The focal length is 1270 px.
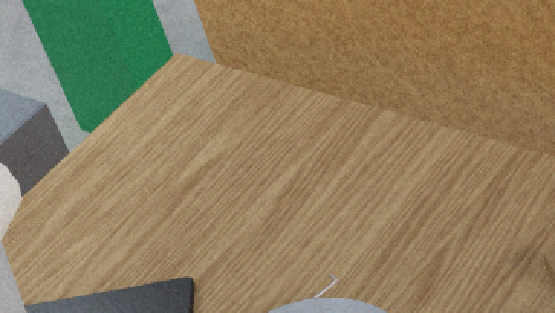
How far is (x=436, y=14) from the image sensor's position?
1650 mm

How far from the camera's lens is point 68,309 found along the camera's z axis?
156.4cm

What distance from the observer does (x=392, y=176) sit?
1617 mm

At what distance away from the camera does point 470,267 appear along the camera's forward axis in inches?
57.77

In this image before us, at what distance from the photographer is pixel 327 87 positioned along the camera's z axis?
6.243 feet

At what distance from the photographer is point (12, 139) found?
2.152m
